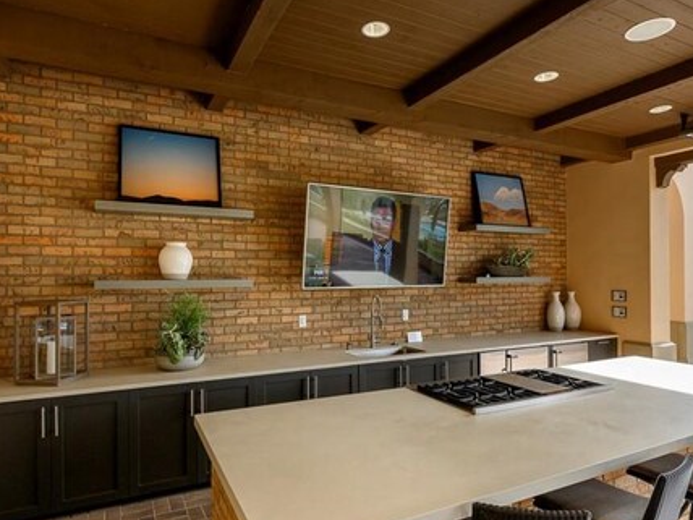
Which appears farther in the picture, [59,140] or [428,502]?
[59,140]

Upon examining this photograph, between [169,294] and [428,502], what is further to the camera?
[169,294]

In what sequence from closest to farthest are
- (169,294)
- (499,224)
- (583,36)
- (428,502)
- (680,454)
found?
(428,502)
(680,454)
(583,36)
(169,294)
(499,224)

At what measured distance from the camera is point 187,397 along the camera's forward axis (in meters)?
3.10

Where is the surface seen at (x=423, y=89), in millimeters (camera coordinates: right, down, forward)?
(592, -1296, 3658)

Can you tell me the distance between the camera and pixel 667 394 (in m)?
2.45

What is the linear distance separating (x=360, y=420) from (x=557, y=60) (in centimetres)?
287

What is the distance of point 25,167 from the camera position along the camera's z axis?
3242mm

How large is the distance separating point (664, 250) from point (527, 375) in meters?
3.35

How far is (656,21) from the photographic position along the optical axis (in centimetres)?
279

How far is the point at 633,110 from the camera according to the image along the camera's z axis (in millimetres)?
4287

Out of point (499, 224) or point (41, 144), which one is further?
point (499, 224)

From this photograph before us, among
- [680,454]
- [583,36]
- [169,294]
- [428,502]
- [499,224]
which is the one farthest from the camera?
[499,224]

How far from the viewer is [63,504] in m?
2.79

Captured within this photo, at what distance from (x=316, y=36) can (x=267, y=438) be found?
7.87 ft

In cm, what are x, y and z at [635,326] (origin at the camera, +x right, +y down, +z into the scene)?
(314, 73, 502)

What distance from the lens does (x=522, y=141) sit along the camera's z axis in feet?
15.0

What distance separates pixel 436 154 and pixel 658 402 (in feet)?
10.8

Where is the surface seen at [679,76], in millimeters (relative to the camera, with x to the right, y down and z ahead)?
(2388, -1303, 3413)

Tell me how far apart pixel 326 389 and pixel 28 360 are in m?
2.07

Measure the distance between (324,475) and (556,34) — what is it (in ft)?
9.66

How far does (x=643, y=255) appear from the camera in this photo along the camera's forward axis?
16.4 feet

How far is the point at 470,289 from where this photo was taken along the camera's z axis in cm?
512
